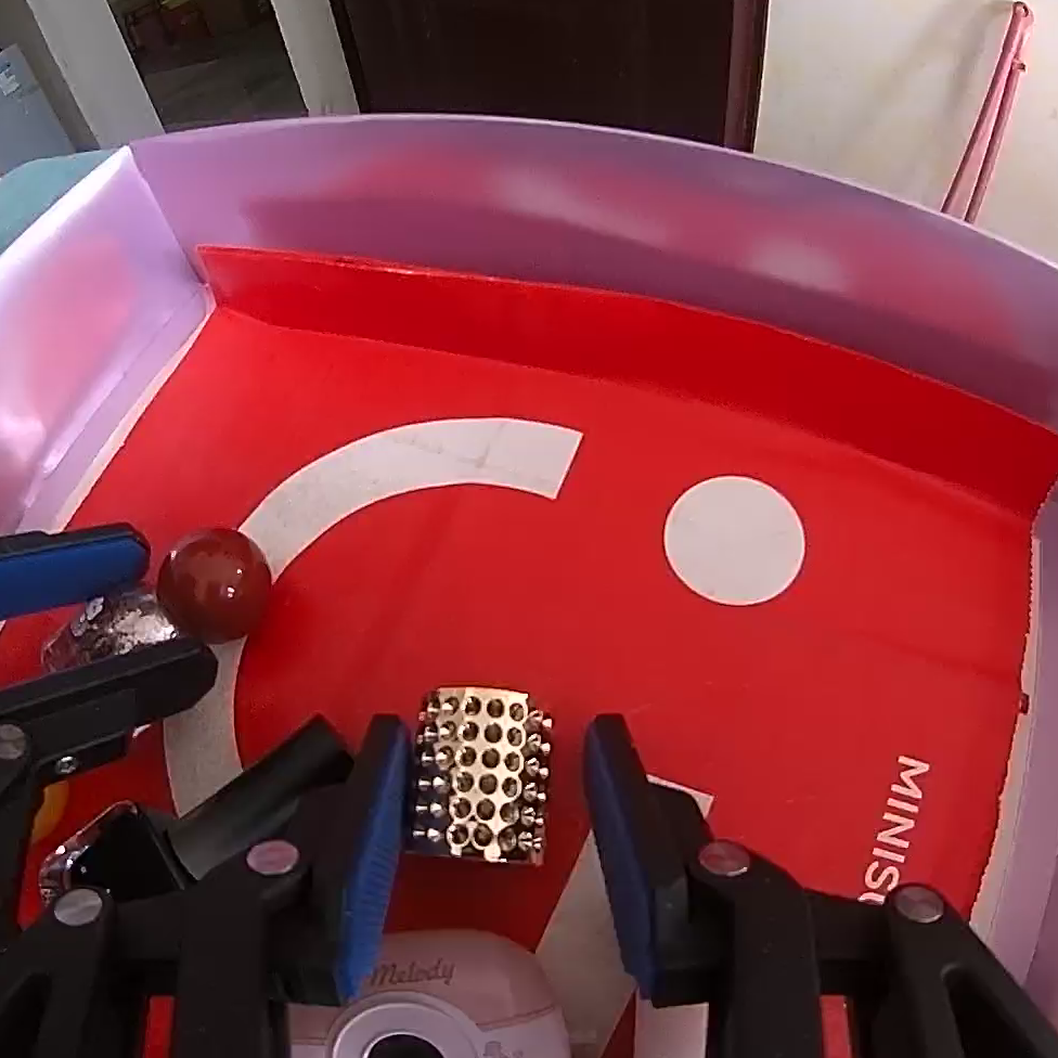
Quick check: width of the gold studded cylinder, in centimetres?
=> roughly 2.3 cm
